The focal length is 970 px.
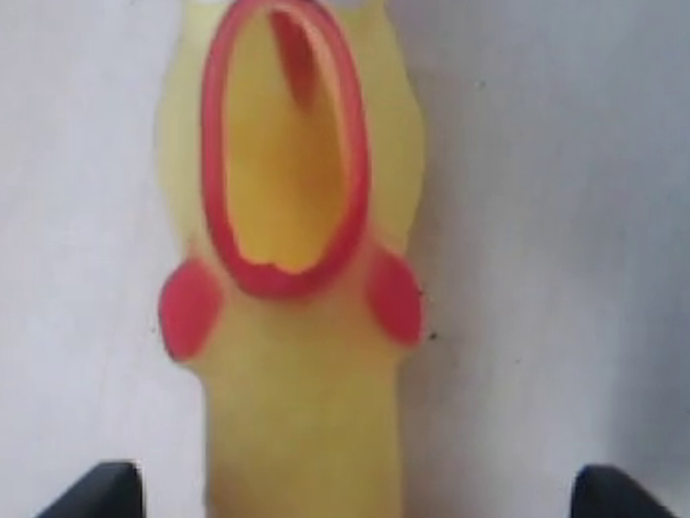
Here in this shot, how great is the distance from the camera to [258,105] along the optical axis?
0.384 ft

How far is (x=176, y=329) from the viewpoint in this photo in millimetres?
120

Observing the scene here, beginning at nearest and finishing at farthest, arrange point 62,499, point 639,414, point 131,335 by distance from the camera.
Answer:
point 62,499, point 639,414, point 131,335

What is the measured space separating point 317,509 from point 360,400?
14 mm

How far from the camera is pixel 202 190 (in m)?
0.116

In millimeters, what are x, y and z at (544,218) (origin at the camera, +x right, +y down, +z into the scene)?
(30, -6, 147)

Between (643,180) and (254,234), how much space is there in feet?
0.202

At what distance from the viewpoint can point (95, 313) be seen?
0.175 meters

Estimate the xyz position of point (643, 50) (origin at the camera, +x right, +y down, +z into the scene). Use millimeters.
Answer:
(44, -31, 145)

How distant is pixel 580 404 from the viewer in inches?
5.55

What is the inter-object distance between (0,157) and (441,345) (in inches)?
3.75

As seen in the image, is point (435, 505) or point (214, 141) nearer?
point (214, 141)

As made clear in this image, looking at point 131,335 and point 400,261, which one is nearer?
point 400,261

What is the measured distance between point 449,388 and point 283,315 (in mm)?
43

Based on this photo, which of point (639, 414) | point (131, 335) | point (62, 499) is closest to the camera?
point (62, 499)

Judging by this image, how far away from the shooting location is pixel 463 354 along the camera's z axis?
149mm

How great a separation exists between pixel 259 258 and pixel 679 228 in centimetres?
6.3

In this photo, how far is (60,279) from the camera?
17.9cm

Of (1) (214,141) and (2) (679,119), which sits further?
(2) (679,119)

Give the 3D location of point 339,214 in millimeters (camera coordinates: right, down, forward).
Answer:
(-1, -5, 117)

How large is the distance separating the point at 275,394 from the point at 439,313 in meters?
0.043

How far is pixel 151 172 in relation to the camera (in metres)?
0.175

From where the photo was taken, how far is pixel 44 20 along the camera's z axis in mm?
189
